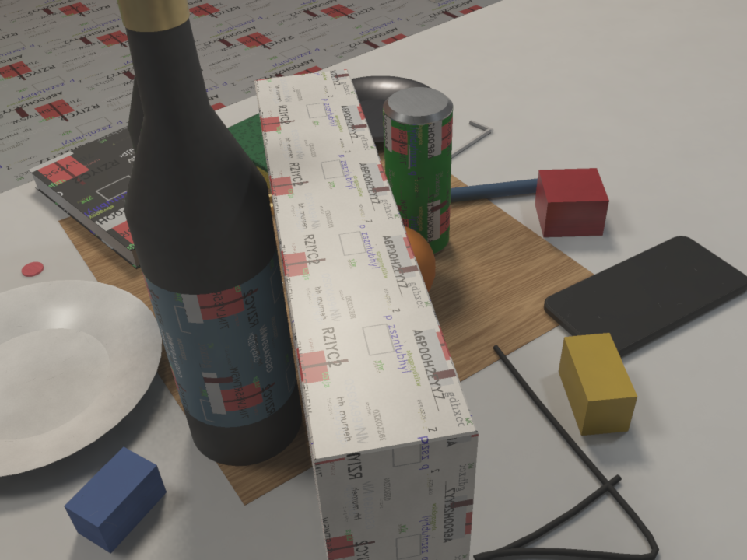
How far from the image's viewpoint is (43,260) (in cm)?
68.9

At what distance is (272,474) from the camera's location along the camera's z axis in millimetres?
511

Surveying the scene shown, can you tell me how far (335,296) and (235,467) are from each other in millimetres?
238

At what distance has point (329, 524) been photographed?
0.939 feet

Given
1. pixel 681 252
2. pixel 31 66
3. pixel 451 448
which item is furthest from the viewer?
pixel 31 66

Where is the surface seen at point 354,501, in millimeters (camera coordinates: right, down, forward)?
(-7, 78, 280)

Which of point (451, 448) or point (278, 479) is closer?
point (451, 448)

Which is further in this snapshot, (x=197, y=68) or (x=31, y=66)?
(x=31, y=66)

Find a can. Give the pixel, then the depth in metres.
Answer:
[420,160], 0.602 metres

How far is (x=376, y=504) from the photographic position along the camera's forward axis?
283 millimetres

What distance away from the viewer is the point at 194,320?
432 millimetres

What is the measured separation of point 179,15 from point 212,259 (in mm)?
119

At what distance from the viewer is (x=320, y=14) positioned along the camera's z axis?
279.6 cm

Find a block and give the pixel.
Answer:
[597, 384]

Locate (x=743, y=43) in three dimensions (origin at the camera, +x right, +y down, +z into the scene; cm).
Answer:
(44.2, -28.3, 95.1)

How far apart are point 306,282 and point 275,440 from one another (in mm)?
214

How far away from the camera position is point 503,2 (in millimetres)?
1070

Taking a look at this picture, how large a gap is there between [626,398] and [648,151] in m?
0.360

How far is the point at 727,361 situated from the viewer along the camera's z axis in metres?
0.570
